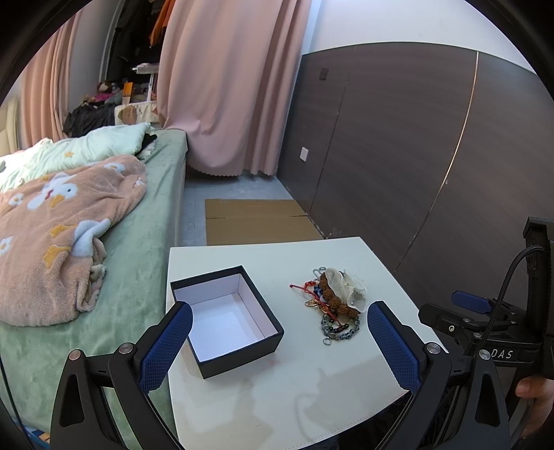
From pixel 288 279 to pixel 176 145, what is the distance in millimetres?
971

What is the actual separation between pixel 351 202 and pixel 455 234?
58.1 cm

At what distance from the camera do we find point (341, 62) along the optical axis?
0.907 m

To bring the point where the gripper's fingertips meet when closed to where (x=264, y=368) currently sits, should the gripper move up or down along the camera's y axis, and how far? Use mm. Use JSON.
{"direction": "down", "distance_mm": 129}

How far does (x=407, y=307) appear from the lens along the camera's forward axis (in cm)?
35.6

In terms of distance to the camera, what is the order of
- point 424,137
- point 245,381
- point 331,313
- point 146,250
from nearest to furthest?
point 245,381, point 331,313, point 146,250, point 424,137

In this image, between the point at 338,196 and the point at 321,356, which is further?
the point at 338,196

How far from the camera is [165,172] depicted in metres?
0.644

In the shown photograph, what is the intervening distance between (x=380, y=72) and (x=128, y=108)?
1717 millimetres

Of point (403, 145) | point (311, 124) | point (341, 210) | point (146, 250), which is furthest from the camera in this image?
point (311, 124)

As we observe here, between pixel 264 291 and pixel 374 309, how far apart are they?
263 millimetres

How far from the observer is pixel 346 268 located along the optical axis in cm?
42.3

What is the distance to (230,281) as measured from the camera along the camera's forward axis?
0.989 feet

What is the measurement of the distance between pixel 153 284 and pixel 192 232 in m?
0.855

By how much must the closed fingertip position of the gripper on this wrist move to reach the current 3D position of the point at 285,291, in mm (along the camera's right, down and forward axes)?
(11, 51, 220)

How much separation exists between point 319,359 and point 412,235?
66.5 centimetres

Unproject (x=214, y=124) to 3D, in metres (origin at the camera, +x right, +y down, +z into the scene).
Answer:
(-0.475, -0.859, 1.360)

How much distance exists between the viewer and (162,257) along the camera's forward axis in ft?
1.190

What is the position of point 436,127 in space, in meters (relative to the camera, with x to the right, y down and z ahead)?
(0.568, -0.410, 0.532)

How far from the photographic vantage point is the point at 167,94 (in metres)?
1.076

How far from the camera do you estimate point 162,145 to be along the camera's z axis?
88.3 cm

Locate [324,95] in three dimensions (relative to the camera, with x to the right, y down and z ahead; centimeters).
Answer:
(29.6, -93.8, 111.6)

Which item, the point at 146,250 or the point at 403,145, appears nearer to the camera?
the point at 146,250

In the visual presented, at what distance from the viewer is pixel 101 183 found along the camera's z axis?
1.322 feet

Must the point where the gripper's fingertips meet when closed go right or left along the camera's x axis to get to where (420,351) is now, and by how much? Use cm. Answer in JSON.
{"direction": "right", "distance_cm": 5.5}

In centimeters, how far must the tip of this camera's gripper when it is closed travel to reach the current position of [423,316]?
13.0

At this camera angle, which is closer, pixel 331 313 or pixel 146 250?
pixel 331 313
